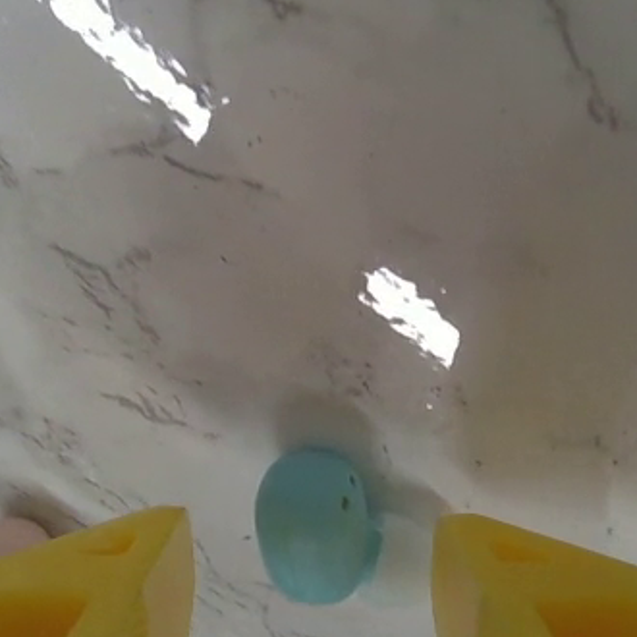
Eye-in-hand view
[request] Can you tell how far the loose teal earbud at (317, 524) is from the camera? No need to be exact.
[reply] About 4 inches.
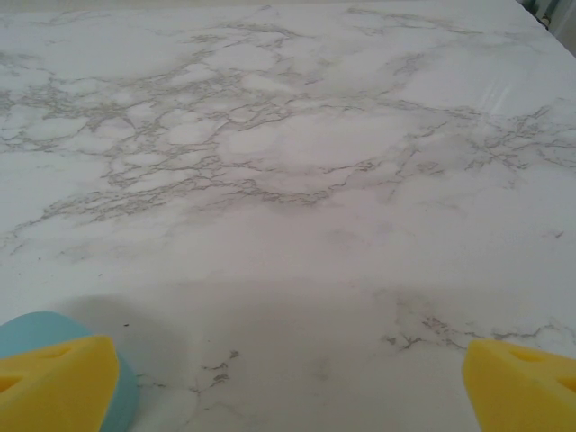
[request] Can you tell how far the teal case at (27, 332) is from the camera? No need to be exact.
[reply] About 5 inches.
